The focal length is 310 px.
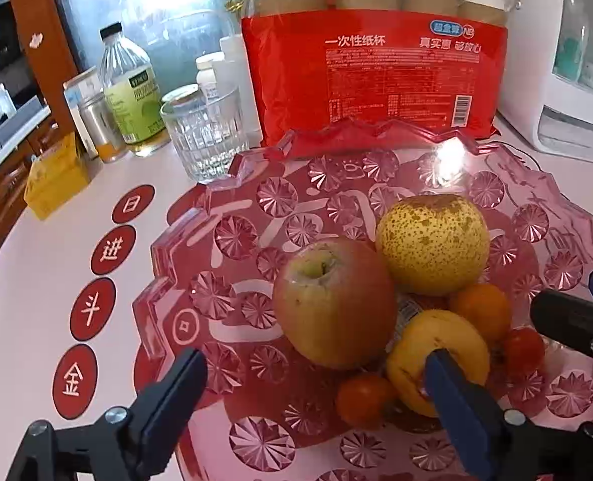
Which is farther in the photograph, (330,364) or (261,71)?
(261,71)

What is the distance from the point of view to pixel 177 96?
1.162ft

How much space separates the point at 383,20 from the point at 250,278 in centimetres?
24.4

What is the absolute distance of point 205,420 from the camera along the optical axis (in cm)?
10.5

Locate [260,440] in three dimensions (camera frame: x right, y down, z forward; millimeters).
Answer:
(-16, 84, 110)

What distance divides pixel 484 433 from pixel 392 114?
297 mm

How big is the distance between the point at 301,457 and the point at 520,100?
1.433ft

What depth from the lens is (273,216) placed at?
212mm

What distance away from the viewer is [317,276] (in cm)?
14.4

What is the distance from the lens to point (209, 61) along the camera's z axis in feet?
1.133

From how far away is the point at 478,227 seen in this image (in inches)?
5.99

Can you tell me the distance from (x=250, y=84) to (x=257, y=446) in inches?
11.99

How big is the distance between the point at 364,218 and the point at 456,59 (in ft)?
0.663

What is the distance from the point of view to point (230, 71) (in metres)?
0.307

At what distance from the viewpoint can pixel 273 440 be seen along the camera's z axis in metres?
0.113

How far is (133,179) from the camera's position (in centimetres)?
35.2

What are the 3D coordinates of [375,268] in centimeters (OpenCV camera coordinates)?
(3.9, 1.3, 15.0)

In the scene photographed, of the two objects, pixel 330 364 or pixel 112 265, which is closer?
pixel 330 364

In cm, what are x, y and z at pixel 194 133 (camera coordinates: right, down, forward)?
(-10.0, -10.7, 28.0)

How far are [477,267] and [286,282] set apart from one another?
4.26 inches

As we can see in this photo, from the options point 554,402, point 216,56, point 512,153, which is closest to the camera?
point 554,402

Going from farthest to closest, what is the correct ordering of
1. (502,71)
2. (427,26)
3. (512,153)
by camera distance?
(502,71), (427,26), (512,153)

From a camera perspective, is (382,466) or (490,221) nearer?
(382,466)
